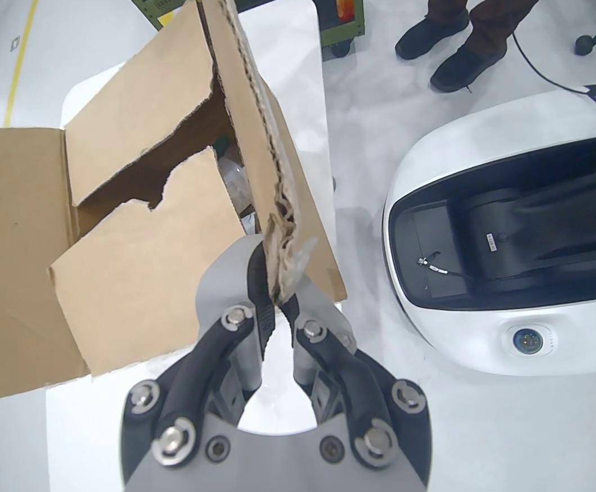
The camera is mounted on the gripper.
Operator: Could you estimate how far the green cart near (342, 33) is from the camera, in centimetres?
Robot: 98.5 cm
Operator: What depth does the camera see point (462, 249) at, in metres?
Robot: 0.670 m
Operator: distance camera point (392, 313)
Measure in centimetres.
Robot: 88.9 cm
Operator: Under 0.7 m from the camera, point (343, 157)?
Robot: no
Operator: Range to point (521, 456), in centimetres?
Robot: 72.4 cm
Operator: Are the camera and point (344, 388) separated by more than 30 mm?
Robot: yes
